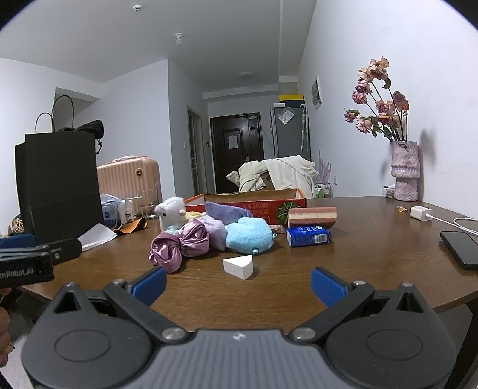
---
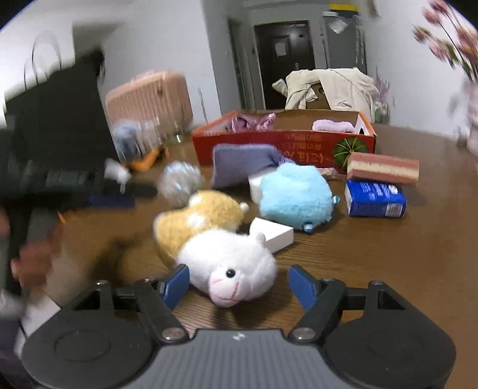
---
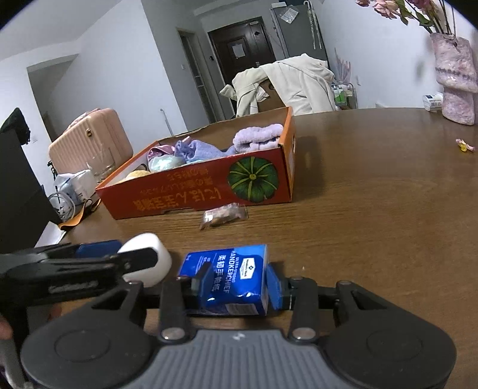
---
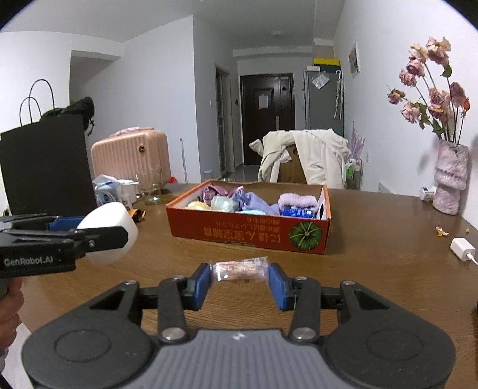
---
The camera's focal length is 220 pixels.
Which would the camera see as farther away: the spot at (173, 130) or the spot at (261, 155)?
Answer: the spot at (173, 130)
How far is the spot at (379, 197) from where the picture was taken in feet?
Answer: 2.2 ft
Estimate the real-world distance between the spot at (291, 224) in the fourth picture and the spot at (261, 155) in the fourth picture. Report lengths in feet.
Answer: 3.5 ft
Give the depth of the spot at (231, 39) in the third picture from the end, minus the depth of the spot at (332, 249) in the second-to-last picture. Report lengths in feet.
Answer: 8.4 ft
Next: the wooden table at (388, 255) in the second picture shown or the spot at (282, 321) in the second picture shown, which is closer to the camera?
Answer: the spot at (282, 321) in the second picture shown
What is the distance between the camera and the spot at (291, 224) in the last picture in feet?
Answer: 1.2 ft
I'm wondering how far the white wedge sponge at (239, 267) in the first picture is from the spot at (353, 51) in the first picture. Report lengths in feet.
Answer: 5.0 ft
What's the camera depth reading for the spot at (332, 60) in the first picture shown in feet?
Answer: 4.7 ft
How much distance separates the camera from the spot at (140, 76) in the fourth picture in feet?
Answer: 8.5 ft
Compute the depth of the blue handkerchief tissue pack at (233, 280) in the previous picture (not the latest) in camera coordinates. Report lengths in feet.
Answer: 0.4 ft
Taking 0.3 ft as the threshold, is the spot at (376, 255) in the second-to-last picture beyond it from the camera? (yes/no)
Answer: yes
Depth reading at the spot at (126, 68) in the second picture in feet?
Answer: 8.6 ft
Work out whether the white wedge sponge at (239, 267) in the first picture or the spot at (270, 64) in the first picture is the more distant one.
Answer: the spot at (270, 64) in the first picture
